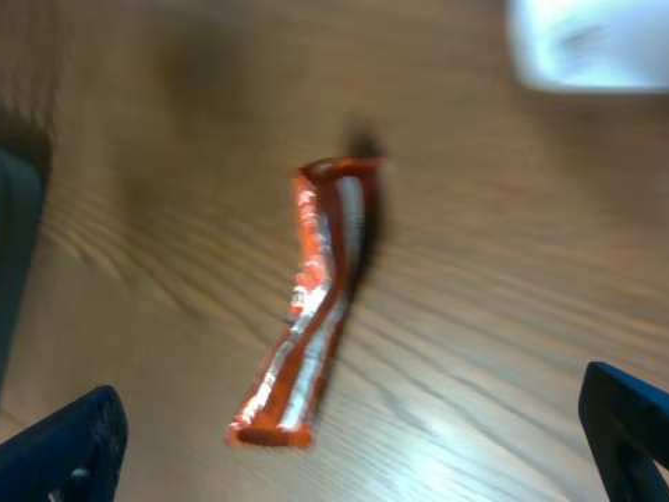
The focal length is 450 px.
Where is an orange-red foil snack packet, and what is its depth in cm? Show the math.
Pixel: (335, 183)
Endpoints: (271, 444), (347, 157)
Span in pixels = sqrt((347 - 271)^2 + (444 - 157)^2) = 297 px
Actual span: about 16.9 cm
Distance = focal length * actual span / span in pixels = 450 * 16.9 / 297 = 25.6 cm
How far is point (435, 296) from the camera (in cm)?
23.7
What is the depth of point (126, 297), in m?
0.366
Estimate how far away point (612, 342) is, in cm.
19.6
